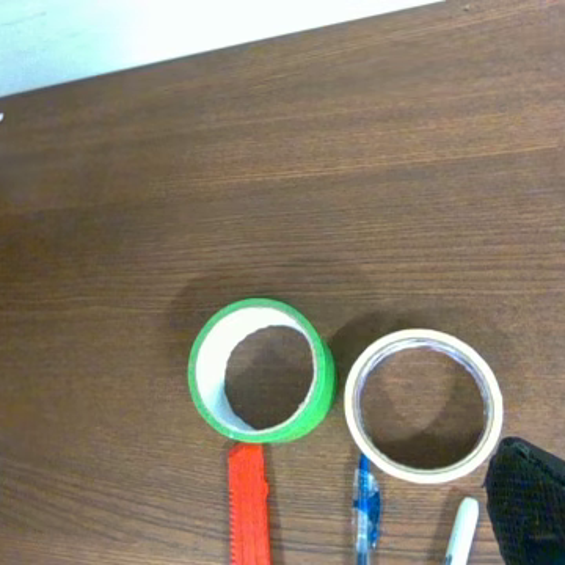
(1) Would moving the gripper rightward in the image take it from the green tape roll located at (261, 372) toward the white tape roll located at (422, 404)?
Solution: yes
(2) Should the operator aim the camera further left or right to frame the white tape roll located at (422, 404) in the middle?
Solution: right
